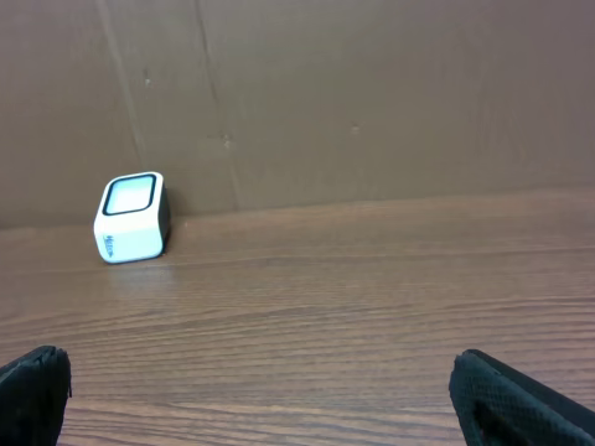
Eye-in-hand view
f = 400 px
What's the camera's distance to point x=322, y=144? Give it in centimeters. About 60.4cm.
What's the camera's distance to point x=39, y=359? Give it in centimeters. About 7.9cm.
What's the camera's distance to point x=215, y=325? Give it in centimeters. About 40.4cm.
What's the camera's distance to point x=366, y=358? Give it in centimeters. About 34.6cm.
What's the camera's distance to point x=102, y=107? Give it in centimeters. About 60.2cm.
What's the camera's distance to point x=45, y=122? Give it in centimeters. About 61.9cm.
